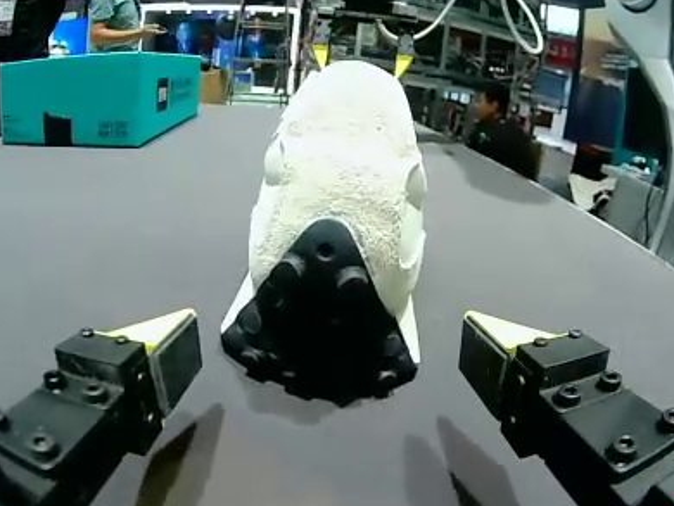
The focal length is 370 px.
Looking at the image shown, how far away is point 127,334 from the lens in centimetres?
8.1

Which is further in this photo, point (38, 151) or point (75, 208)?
point (38, 151)

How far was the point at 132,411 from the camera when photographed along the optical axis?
6.5 cm

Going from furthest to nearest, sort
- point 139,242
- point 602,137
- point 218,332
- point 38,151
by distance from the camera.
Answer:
point 602,137 → point 38,151 → point 139,242 → point 218,332

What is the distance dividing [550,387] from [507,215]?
13.55 inches

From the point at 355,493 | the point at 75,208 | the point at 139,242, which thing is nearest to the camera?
the point at 355,493

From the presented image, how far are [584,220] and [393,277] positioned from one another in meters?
0.39

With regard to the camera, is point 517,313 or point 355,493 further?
point 517,313

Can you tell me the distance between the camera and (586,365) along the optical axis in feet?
0.22

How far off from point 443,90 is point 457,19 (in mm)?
572

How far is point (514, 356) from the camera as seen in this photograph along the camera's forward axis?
79 millimetres

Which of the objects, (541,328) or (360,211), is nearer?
(360,211)

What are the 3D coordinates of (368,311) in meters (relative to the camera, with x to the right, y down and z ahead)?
(0.010, 0.020, 0.121)

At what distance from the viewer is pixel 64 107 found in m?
0.41

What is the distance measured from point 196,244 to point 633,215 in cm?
125.1

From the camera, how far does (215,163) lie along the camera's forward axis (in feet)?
1.43

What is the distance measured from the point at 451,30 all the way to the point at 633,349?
270.9cm

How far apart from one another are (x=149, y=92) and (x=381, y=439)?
545mm

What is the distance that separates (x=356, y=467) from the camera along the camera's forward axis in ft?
0.38

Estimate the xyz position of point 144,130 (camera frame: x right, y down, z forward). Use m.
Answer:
(-0.291, -0.171, 0.470)

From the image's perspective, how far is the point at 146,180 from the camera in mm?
349

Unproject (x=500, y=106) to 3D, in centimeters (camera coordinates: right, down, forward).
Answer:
(87.3, -75.2, 168.9)

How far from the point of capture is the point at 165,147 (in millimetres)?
477
